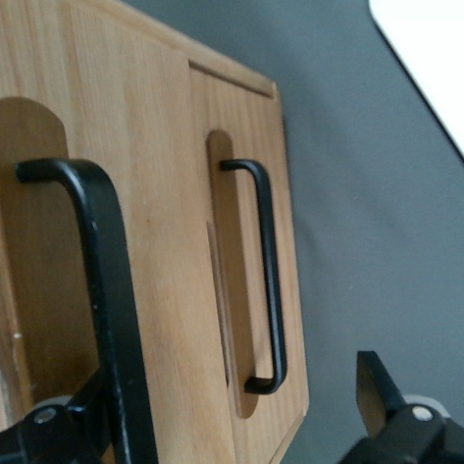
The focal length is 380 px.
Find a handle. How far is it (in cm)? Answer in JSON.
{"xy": [90, 189], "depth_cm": 11.5}
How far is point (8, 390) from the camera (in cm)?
12.4
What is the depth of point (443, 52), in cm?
30.7
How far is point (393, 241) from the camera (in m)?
0.350
